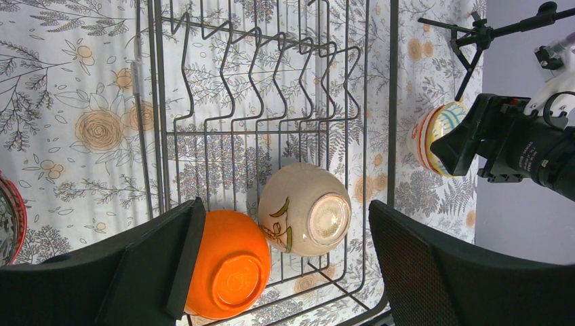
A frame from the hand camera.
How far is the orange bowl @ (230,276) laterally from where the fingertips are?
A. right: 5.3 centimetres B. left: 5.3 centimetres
B. left: 5.3 centimetres

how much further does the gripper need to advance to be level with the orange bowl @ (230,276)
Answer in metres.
0.015 metres

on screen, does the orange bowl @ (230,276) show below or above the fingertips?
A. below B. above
A. below

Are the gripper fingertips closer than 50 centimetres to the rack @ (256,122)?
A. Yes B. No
A. Yes

